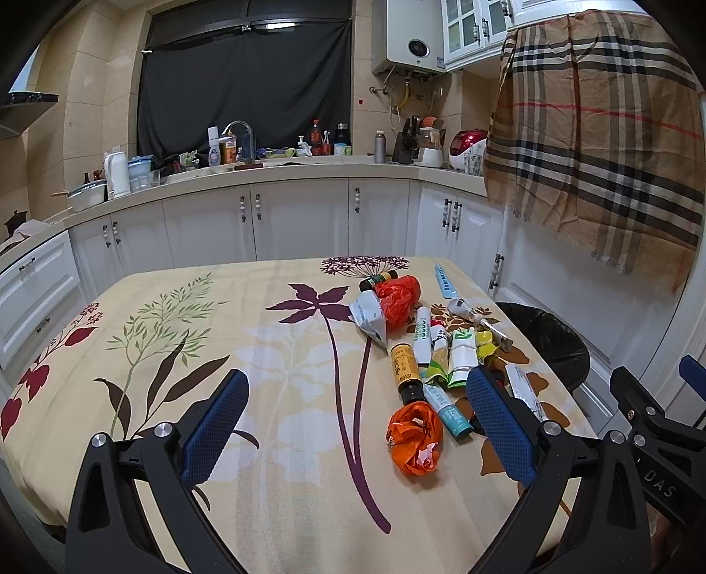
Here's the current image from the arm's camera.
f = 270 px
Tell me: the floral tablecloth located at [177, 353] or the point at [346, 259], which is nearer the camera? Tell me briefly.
It's the floral tablecloth located at [177, 353].
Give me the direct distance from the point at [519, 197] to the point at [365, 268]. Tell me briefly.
They're about 18.3 inches apart.
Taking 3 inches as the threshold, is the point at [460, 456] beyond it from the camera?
Yes.
